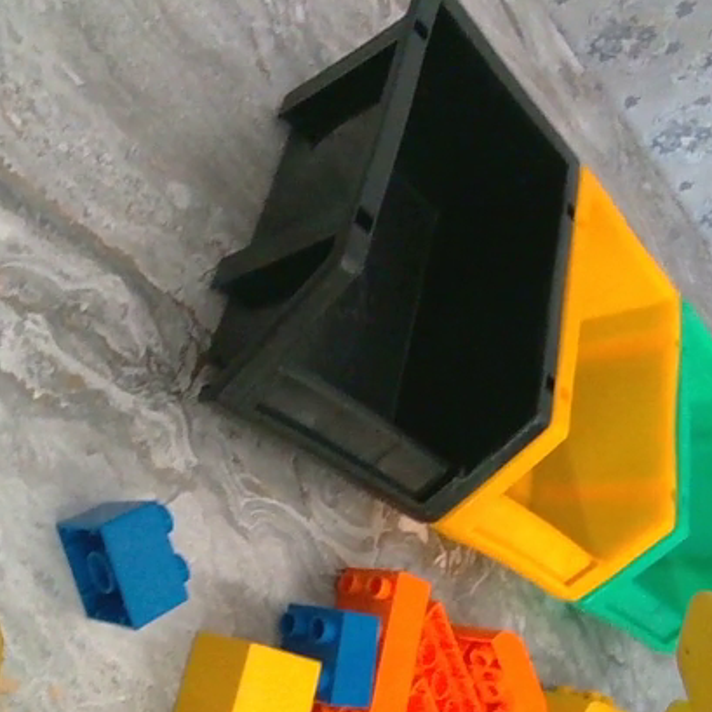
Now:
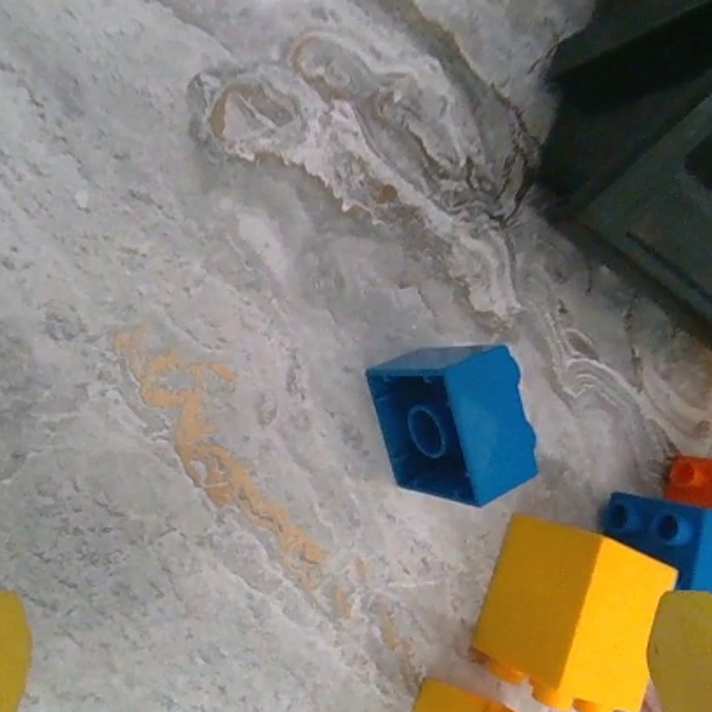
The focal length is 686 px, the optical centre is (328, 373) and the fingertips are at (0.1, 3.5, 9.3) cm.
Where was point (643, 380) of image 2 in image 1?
[311, 510]
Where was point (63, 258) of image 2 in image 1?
out of view
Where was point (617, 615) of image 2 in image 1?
[267, 708]
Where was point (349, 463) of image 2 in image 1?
[40, 603]
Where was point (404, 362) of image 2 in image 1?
[84, 517]
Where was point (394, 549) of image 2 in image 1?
[85, 672]
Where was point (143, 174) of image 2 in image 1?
out of view
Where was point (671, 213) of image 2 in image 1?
[290, 390]
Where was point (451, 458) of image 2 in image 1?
[116, 593]
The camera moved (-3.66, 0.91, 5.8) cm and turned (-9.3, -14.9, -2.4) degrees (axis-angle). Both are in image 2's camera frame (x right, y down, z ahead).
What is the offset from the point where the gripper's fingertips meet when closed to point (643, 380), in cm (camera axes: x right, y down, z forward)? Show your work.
Same point in image 1: (311, 510)
Lens distortion: small
Without the rotation = (311, 510) rotated by (9.3, 14.9, 2.4) degrees = (488, 401)
Shift in x = 488 - 643 = -155 px
Pixels from centre = 488 - 328 = 160 px
Depth = (focal length · move right - pixels from centre · move ahead) / shift = (686 · (-3.66) - 160 · 5.8) / (-155) = (-2510.76 - 928) / (-155) = -3438.76 / (-155) = 22.2 cm
Right of the camera = (x - centre x) · depth / focal length = (643 - 328) · 22.2 / 686 = 10.2 cm
Down from the camera = (y - centre y) · depth / focal length = (380 - 373) · 22.2 / 686 = 0.2 cm
Offset = (right, down, depth) - fingertips = (10.2, 0.2, 22.2) - (0.1, 3.5, 9.3) = (10.1, -3.3, 12.9) cm
If I closed now, would that point be between the fingertips? no
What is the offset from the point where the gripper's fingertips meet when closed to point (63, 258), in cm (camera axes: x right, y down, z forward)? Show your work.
Same point in image 1: out of view, so can't triangulate
Depth by eye ≈ 13.6 cm
Right of the camera = (x - centre x) · depth / focal length = (63 - 328) · 13.6 / 686 = -5.3 cm
Down from the camera = (y - centre y) · depth / focal length = (258 - 373) · 13.6 / 686 = -2.3 cm
Offset = (right, down, depth) - fingertips = (-5.3, -2.3, 13.6) - (0.1, 3.5, 9.3) = (-5.4, -5.8, 4.3) cm
If I closed now, would that point be between the fingertips? no
